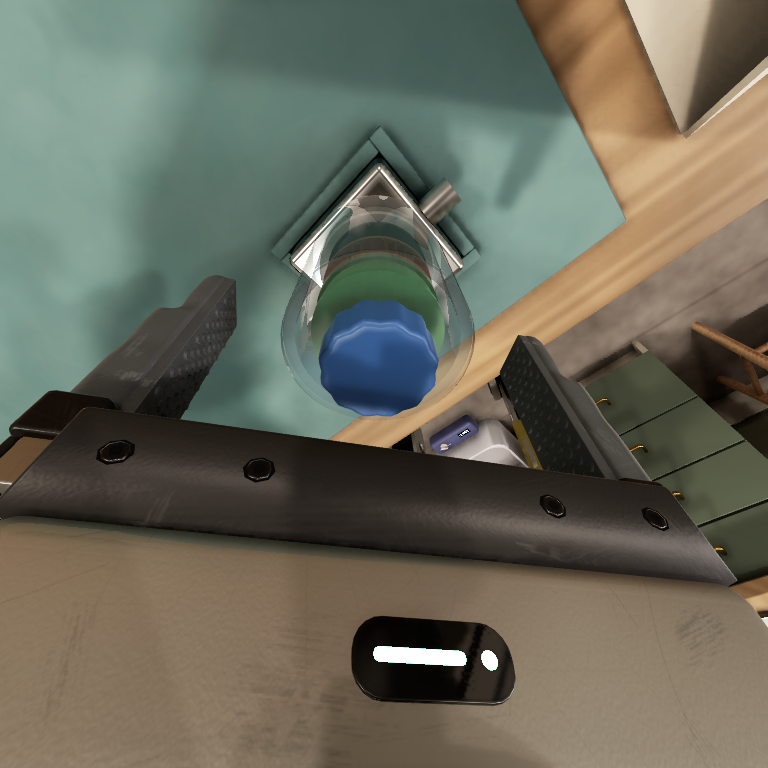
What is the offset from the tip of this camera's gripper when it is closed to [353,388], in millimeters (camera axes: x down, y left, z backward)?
(23, 9, 22)

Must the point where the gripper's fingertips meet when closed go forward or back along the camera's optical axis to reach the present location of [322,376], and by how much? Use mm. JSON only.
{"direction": "back", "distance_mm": 25}

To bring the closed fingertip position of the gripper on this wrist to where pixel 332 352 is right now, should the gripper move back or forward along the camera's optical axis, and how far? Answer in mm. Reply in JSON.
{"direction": "back", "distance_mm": 31}

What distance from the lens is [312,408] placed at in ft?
1.002

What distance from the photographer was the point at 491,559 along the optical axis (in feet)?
0.184

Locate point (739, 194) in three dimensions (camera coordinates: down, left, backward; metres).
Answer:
(-0.114, -0.214, -0.225)

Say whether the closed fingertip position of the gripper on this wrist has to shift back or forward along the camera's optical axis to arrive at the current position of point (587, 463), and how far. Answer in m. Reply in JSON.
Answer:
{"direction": "back", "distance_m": 0.050}

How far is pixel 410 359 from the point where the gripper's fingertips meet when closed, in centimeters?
3.4

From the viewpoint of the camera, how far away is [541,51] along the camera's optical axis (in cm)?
17.6

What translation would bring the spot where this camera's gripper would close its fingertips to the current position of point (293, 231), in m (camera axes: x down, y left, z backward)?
(-0.065, 0.050, -0.063)

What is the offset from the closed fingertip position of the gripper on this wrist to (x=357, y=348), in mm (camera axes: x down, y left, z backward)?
(10, 7, 32)

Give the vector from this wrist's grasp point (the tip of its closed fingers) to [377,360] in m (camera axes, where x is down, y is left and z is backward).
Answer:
(0.014, 0.000, 0.029)

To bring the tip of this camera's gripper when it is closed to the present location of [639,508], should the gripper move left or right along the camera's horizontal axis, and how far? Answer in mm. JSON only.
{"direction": "right", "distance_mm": 50}

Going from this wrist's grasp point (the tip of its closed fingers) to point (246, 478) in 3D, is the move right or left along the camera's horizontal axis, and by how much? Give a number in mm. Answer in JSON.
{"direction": "left", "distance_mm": 19}

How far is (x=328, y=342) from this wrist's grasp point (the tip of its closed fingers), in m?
0.036

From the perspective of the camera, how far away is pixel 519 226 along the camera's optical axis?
0.730ft

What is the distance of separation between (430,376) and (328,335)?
0.037 meters

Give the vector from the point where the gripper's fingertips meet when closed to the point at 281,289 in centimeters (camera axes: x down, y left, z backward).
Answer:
(-4.0, 6.5, -9.2)

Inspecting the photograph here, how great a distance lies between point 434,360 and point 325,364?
36 millimetres

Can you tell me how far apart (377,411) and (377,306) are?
0.123 ft
